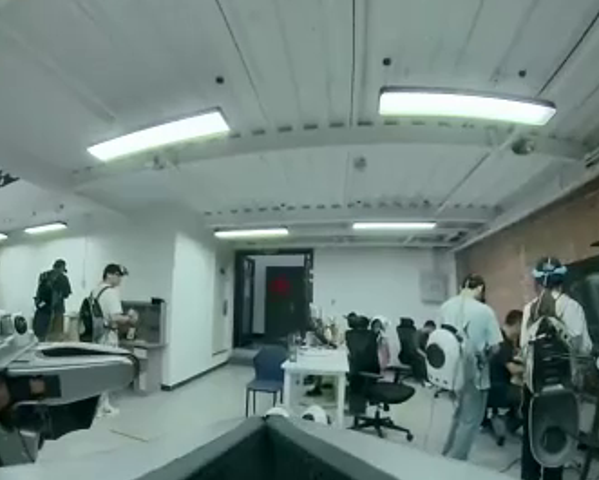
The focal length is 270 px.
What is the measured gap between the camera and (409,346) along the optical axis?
435.0cm

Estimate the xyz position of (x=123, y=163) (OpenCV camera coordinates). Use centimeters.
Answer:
(-180.0, -85.2, 249.7)

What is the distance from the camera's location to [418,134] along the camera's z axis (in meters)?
2.260

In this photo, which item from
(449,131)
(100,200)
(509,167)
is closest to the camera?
(449,131)

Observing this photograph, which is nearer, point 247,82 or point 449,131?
point 247,82

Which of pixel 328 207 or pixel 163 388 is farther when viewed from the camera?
pixel 328 207

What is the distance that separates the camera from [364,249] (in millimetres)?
5361

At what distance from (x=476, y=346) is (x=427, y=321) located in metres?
3.097

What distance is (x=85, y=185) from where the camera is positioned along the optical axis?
8.577 feet

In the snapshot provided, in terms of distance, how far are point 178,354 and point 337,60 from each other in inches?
152.44

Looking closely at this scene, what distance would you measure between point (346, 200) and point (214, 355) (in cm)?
361.4

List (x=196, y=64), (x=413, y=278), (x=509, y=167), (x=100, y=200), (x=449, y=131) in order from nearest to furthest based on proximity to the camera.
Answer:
(x=196, y=64), (x=449, y=131), (x=509, y=167), (x=100, y=200), (x=413, y=278)

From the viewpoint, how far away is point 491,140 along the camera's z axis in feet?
7.139

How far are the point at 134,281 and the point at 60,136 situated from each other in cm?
222.7

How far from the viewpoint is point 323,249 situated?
5436mm

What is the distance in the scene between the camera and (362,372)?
230.2 centimetres

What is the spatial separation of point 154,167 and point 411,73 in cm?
218.9

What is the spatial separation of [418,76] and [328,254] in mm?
3897

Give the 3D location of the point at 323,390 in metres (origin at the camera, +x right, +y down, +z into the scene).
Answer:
(0.395, 2.220, 3.683)

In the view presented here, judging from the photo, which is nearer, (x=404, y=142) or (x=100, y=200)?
(x=404, y=142)

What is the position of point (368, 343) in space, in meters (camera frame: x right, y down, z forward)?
(0.735, 1.054, 2.685)

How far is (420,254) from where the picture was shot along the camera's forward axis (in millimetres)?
5219

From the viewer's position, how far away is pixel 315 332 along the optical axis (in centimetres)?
346.7
